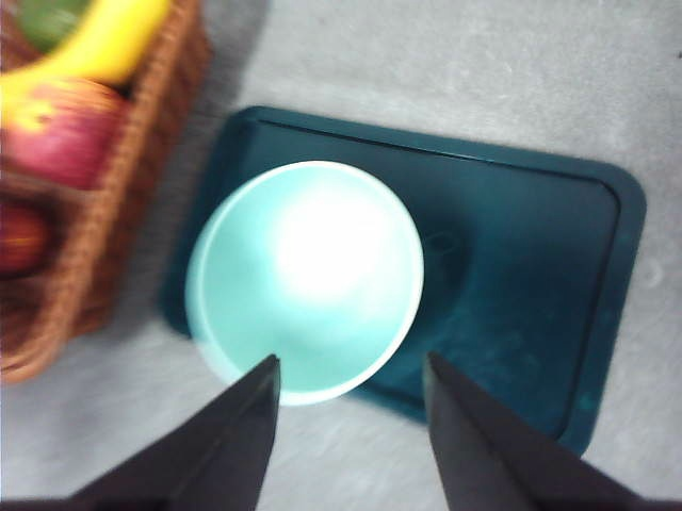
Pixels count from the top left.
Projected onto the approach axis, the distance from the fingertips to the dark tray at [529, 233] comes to 0.15 m.
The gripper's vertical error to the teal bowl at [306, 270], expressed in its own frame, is 0.05 m down.
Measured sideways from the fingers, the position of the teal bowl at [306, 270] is 0.03 m to the left.
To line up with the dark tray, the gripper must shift right.
